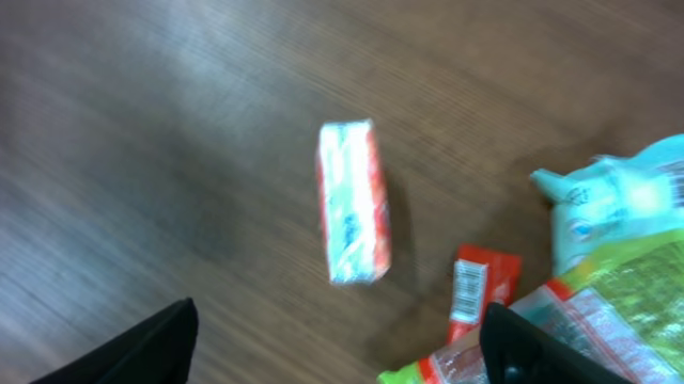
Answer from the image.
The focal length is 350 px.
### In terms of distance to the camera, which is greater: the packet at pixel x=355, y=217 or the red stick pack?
the red stick pack

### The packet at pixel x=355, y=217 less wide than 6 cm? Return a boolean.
true

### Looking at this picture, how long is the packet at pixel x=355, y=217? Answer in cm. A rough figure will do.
about 7 cm

